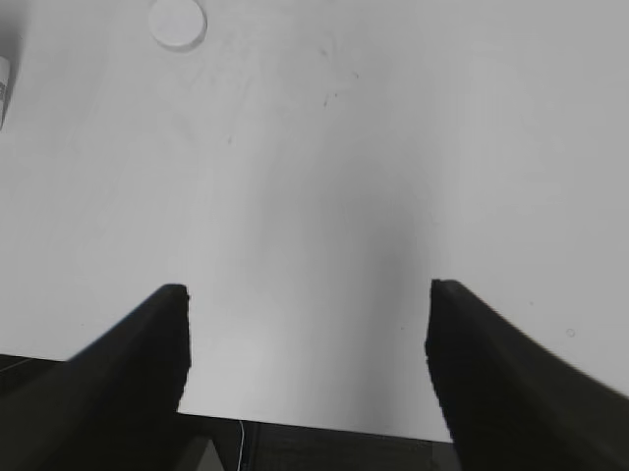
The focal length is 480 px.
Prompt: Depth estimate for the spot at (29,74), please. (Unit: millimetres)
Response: 331 millimetres

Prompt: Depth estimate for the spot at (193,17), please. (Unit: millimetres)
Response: 339 millimetres

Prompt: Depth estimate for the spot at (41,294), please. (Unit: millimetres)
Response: 316 millimetres

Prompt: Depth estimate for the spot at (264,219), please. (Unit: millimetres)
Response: 331 millimetres

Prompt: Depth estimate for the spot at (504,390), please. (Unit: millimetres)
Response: 81 millimetres

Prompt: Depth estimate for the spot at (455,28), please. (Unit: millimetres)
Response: 354 millimetres

